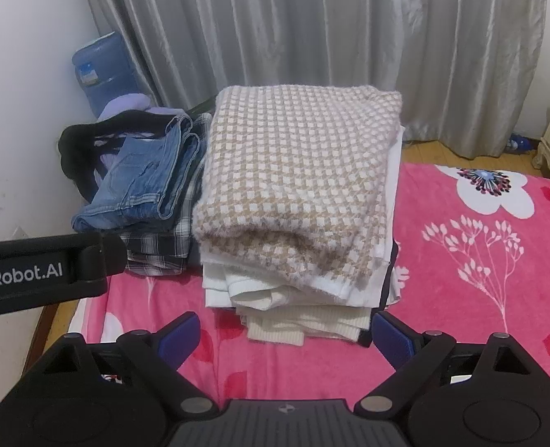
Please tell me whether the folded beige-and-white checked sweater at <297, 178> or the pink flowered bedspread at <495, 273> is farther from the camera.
The pink flowered bedspread.
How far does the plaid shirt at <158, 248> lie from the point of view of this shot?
0.443 metres.
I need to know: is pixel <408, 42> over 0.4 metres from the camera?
Yes.
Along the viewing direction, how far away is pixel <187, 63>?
1.116 metres.
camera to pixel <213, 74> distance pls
1.145 metres.
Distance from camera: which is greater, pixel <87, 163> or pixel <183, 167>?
Pixel <87, 163>.
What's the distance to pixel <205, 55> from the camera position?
1.085 metres.
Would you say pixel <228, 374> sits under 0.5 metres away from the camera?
Yes.
